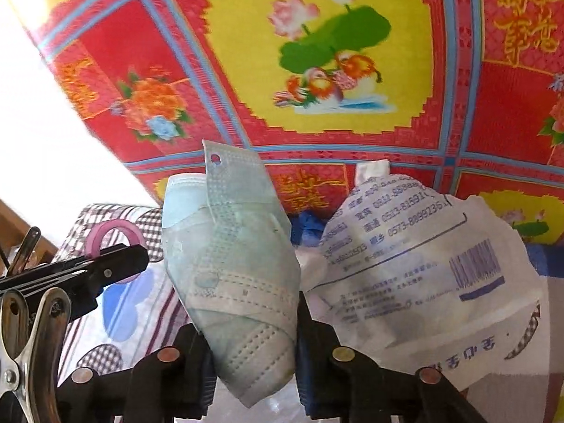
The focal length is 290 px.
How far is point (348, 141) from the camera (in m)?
0.145
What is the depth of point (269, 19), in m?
0.096
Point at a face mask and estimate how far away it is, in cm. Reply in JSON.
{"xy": [233, 267], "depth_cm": 10.0}
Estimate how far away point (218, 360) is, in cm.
8.8
